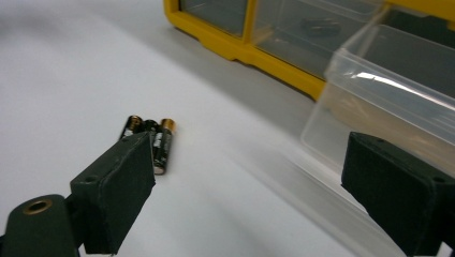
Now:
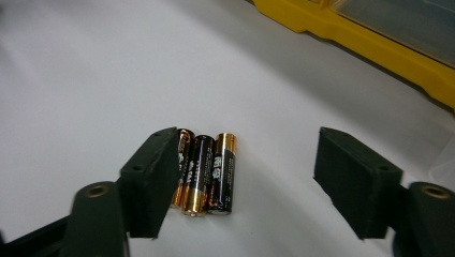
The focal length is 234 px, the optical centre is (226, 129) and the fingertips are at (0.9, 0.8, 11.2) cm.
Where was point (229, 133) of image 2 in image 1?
[169, 118]
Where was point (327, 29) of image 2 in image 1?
[248, 56]
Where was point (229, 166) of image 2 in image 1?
[167, 139]
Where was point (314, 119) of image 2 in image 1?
[236, 114]
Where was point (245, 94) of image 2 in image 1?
[185, 96]
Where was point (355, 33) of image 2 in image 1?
[266, 59]
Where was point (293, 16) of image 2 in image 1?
[226, 48]
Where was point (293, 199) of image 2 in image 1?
[216, 165]
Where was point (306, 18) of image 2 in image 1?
[234, 50]
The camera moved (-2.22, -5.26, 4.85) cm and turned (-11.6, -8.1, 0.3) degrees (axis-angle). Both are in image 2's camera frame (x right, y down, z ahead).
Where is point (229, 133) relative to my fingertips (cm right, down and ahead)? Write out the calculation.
In image 1: (169, 118)
Lens distortion: small
Without the rotation = (169, 118) rotated by (11.6, 8.1, -0.3) degrees = (202, 70)
Disparity in y = 70 - 133 = -63 px
Pixels from centre = 70 - 129 = -59 px
Depth = (focal length * move down - pixels from centre * move ahead) / disparity = (234 * (-5.26) - (-59) * 4.85) / (-63) = (-1230.84 - (-286.15)) / (-63) = -944.69 / (-63) = 15.0 cm
Right of the camera = (x - centre x) * depth / focal length = (229 - 226) * 15.0 / 234 = 0.2 cm
Down from the camera = (y - centre y) * depth / focal length = (133 - 129) * 15.0 / 234 = 0.3 cm
From the fingertips = (right, down, depth) - fingertips = (0.2, 0.3, 15.0) - (0.9, 0.8, 11.2) = (-0.7, -0.5, 3.8) cm
Between the fingers? no
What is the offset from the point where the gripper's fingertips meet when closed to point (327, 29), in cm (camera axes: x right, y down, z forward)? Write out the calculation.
In image 1: (248, 56)
Lens distortion: small
Without the rotation = (248, 56) rotated by (11.6, 8.1, -0.3) degrees = (285, -3)
Disparity in x = 285 - 327 = -42 px
Pixels from centre = 285 - 226 = 59 px
Depth = (focal length * move right - pixels from centre * move ahead) / disparity = (234 * (-2.22) - 59 * 4.85) / (-42) = (-519.48 - 286.15) / (-42) = -805.63 / (-42) = 19.2 cm
Right of the camera = (x - centre x) * depth / focal length = (327 - 226) * 19.2 / 234 = 8.3 cm
Down from the camera = (y - centre y) * depth / focal length = (29 - 129) * 19.2 / 234 = -8.2 cm
From the fingertips = (right, down, depth) - fingertips = (8.3, -8.2, 19.2) - (0.9, 0.8, 11.2) = (7.4, -9.0, 8.0) cm
Between the fingers? no
